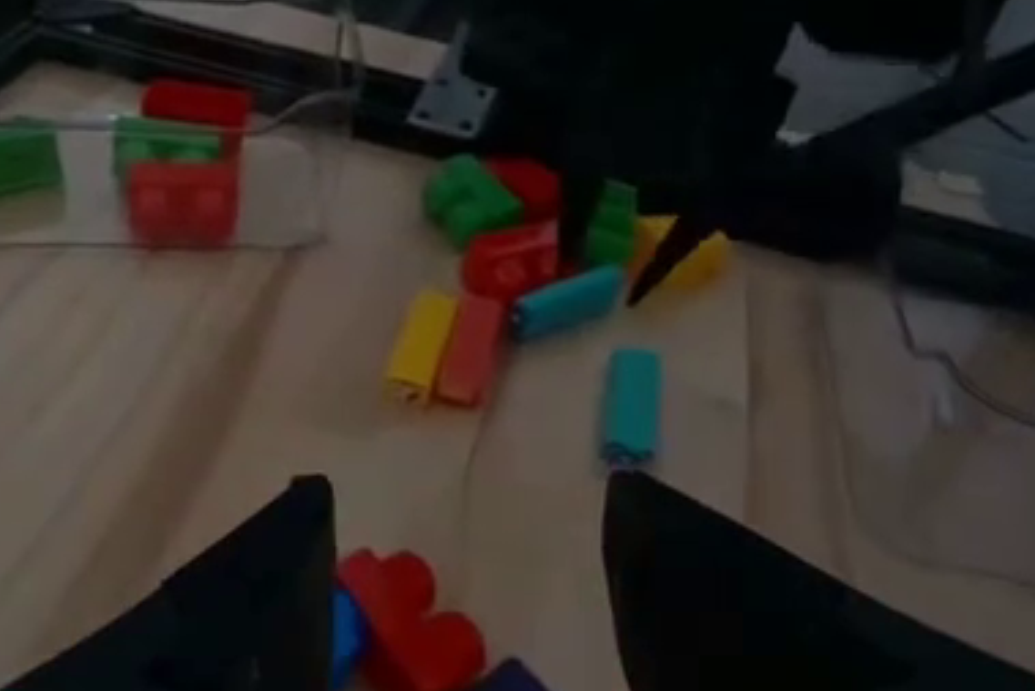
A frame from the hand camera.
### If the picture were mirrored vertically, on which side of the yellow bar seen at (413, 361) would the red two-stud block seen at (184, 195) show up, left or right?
left

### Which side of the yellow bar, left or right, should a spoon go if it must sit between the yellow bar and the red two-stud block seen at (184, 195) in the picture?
left

